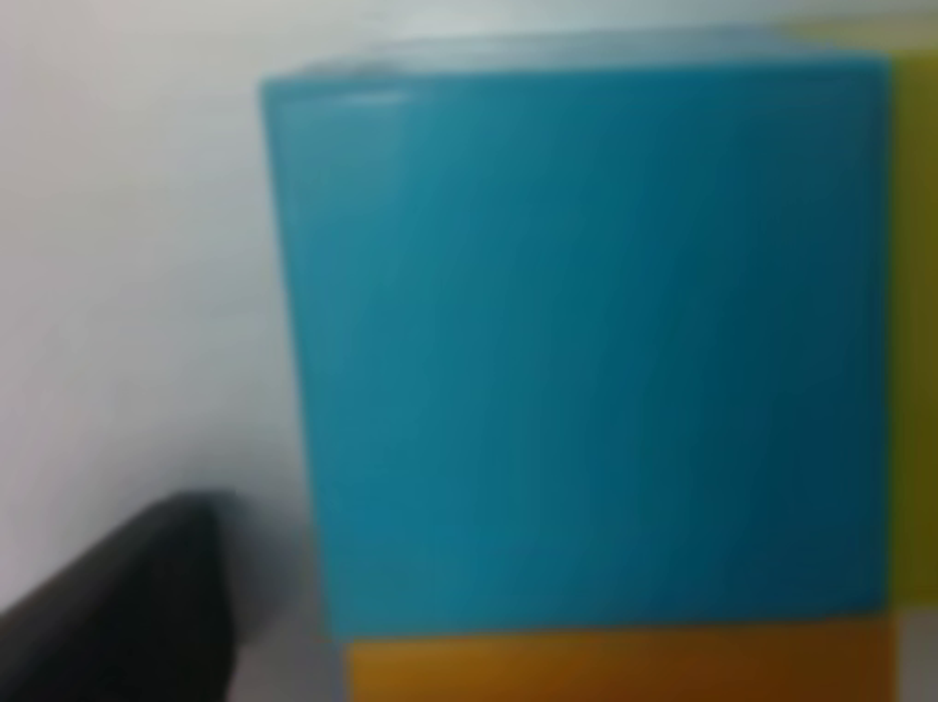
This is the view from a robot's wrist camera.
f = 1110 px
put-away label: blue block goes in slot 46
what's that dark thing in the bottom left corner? it looks like the tip of one of the gripper's fingers.
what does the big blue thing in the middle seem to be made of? it looks like smooth, slightly shiny plastic.
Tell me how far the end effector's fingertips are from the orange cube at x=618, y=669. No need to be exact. ~41mm
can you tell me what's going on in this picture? it's a blurry close-up of a big blue block, with an orange one just below it and a yellow-green one at the right edge. the background is a plain whitish surface, and a dark gripper finger pokes in at the bottom left.
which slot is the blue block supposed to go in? slot 46
